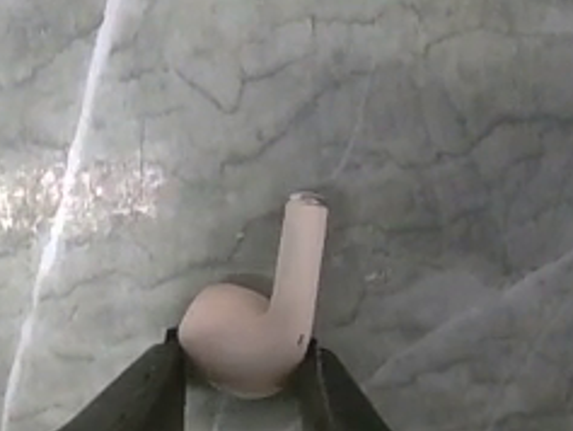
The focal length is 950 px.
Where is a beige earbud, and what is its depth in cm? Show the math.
Position in the image: (252, 318)
Opposite edges: (204, 377), (322, 255)
Span in the image = sqrt((322 - 204)^2 + (377 - 255)^2) = 170 px
True span: about 2.7 cm
Depth = focal length * true span / span in the image = 950 * 2.7 / 170 = 15.1 cm
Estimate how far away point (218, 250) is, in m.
0.14
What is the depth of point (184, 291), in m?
0.15
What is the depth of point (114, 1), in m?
0.13
